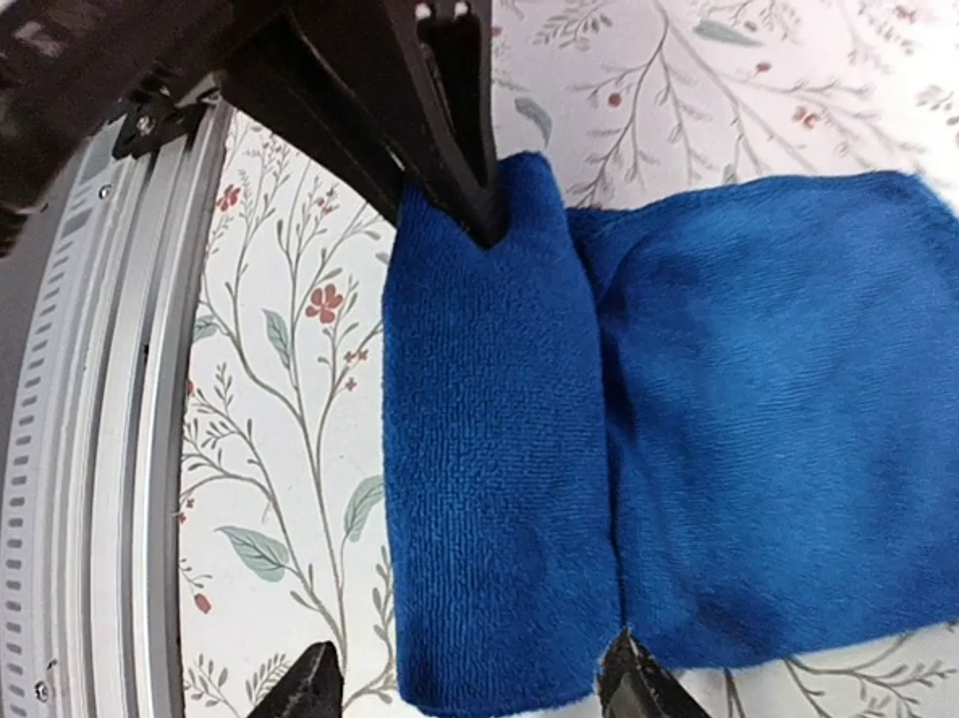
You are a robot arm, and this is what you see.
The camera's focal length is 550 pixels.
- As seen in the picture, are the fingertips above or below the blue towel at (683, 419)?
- below
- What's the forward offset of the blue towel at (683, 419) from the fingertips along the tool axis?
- 0.061 m
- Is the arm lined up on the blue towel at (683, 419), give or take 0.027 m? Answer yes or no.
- no
